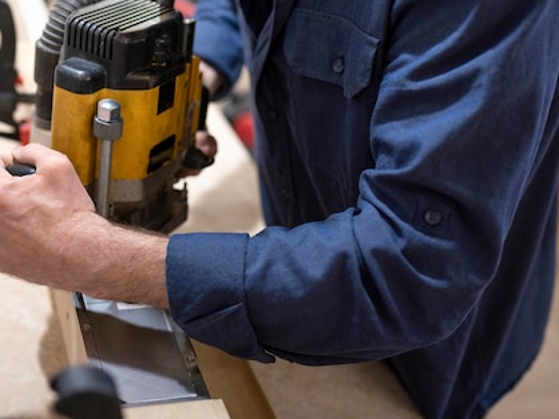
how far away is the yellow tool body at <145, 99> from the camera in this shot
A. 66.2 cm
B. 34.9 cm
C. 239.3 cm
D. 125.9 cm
D

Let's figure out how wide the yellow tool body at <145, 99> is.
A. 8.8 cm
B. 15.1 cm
B

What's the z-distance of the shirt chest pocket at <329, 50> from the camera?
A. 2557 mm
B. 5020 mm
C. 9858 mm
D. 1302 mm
D

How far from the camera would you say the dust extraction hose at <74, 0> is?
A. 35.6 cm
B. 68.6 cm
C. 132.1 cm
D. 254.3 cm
C

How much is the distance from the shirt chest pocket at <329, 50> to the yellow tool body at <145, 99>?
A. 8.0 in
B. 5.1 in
A

